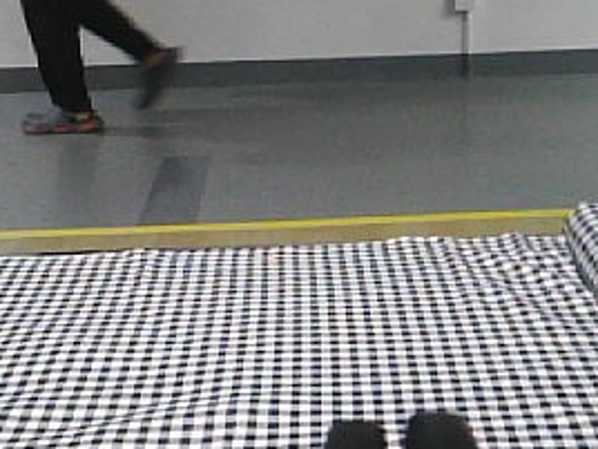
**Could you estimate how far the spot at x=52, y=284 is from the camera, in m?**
approximately 1.468 m

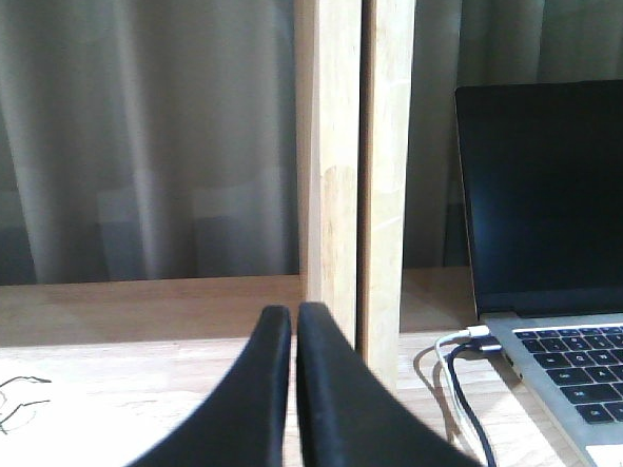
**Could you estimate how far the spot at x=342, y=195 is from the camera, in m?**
approximately 0.249 m

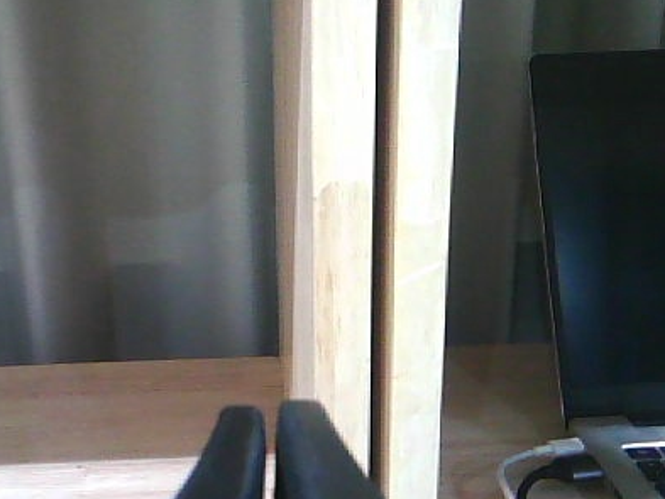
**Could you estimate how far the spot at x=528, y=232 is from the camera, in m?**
approximately 0.636 m

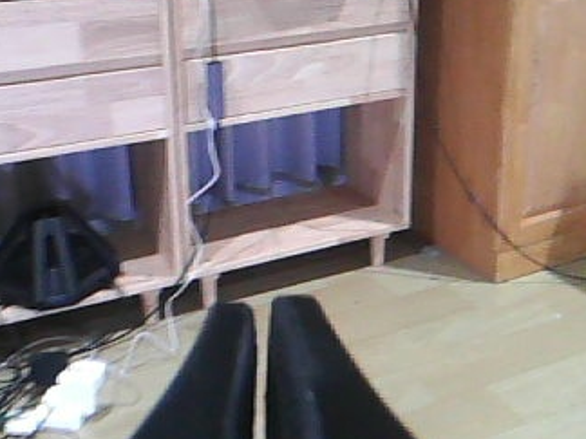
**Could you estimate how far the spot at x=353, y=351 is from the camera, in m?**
approximately 1.890 m

